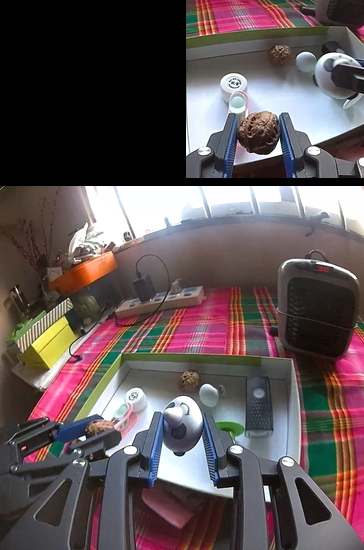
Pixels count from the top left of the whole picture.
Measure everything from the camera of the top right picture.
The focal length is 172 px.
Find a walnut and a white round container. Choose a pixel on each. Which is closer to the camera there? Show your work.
Walnut: at (259, 133), depth ≈ 9.8 cm
White round container: at (234, 86), depth ≈ 16.5 cm
Depths: 9.8 < 16.5
Answer: walnut
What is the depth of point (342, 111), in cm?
17.6
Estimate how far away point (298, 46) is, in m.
0.24
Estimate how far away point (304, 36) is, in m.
0.23
